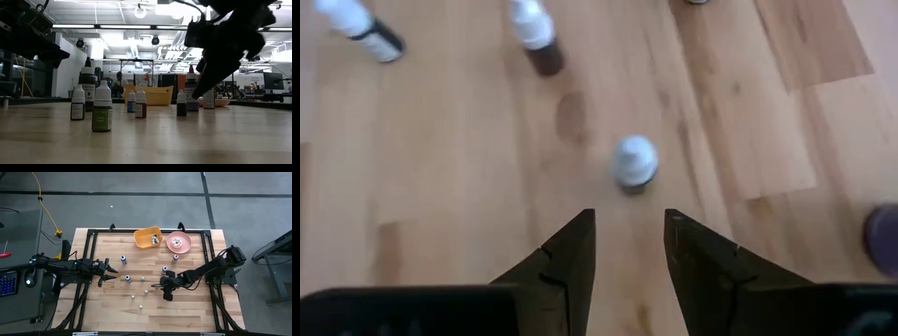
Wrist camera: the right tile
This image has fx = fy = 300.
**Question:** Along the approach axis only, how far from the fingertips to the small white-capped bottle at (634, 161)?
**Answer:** 0.6 centimetres

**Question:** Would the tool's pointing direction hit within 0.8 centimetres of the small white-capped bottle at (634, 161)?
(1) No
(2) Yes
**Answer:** 1

